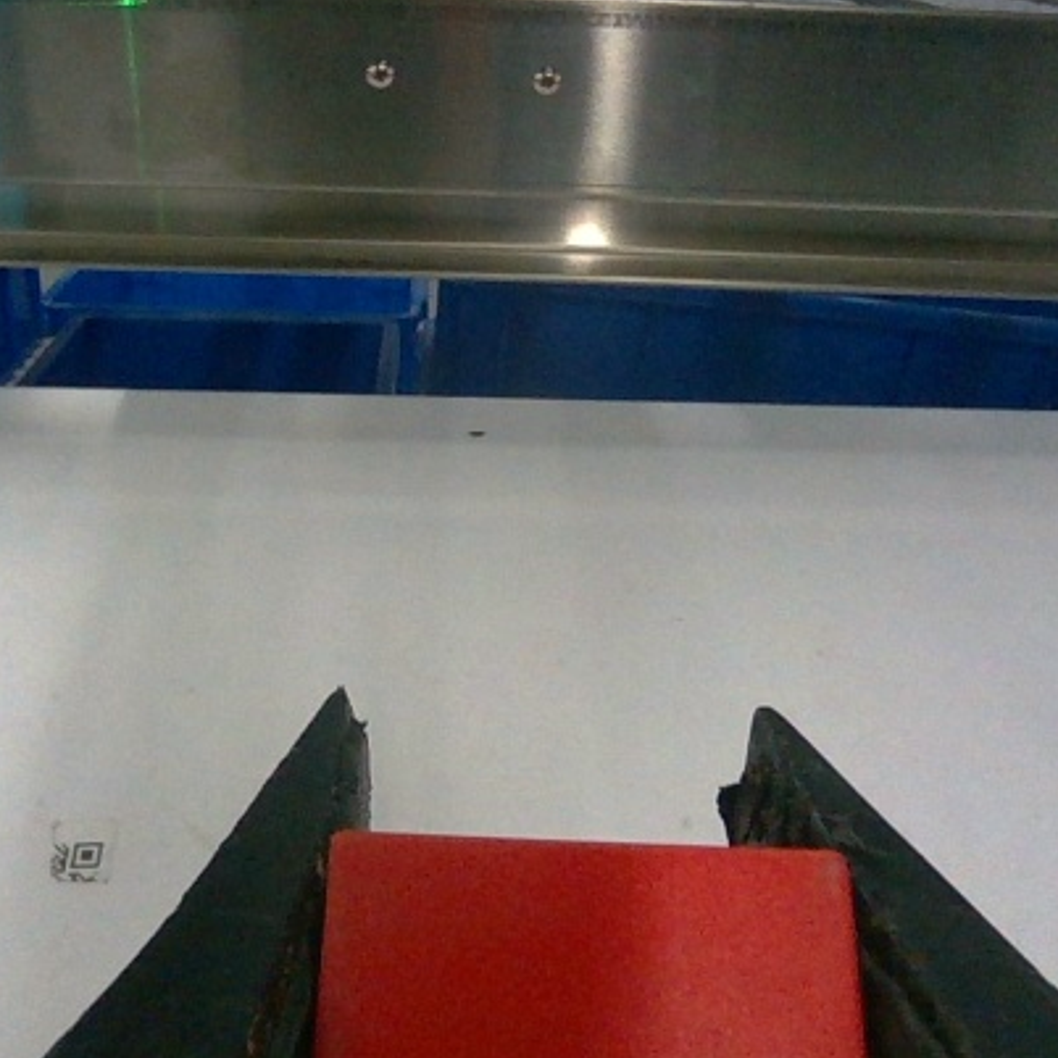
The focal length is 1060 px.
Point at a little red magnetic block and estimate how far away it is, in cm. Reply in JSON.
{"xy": [496, 967], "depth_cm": 6.7}
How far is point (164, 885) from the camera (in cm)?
29.0
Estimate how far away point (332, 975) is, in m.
0.072
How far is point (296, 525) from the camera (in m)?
0.406
